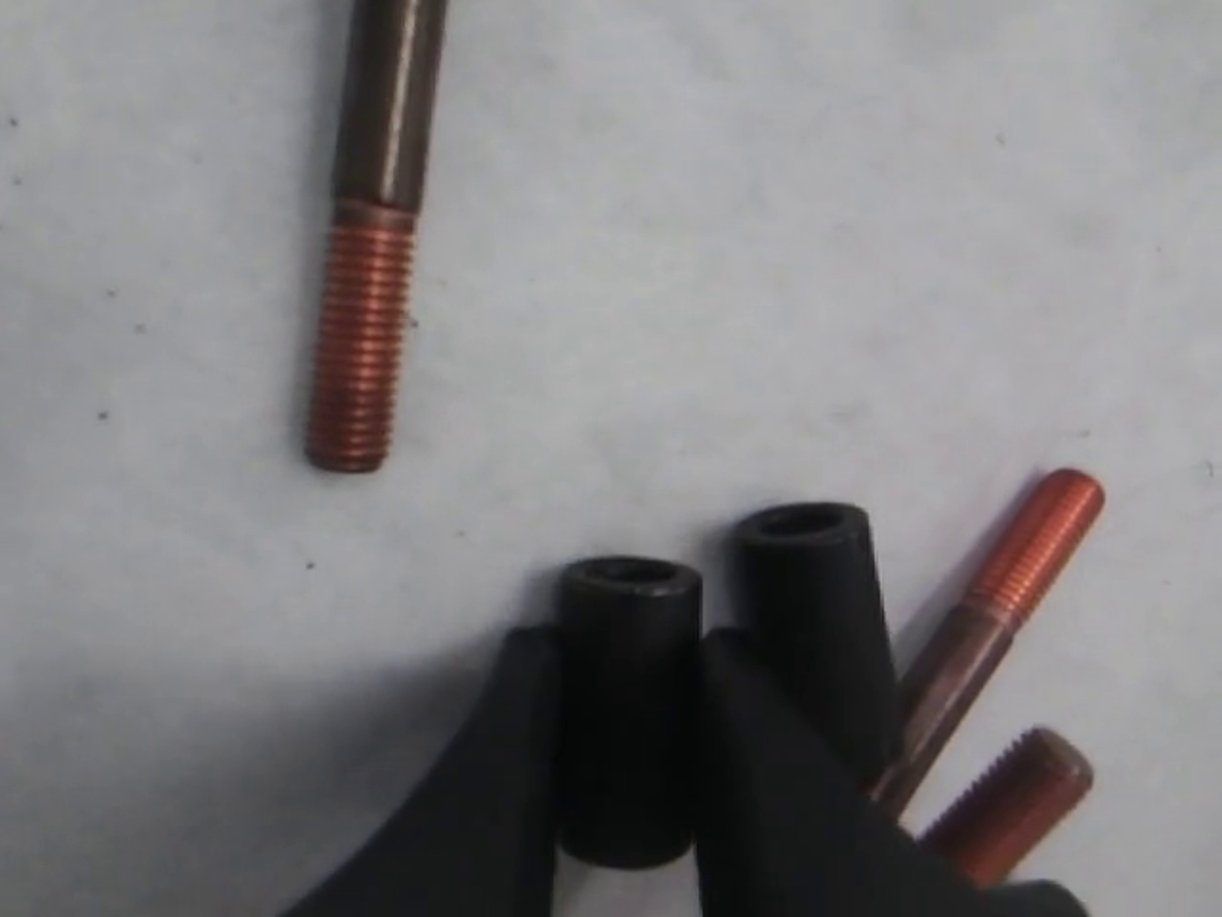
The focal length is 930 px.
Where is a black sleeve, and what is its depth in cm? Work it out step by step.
Location: (627, 717)
Edge pixels: (628, 556), (628, 868)
Span in the image = 868 - 556 = 312 px
Physical span ~ 3.5 cm
Distance from the camera = focal length * physical span / span in the image = 930 * 3.5 / 312 = 10.4 cm
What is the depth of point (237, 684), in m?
0.107
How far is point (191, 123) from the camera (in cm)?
9.8
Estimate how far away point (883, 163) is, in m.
0.130
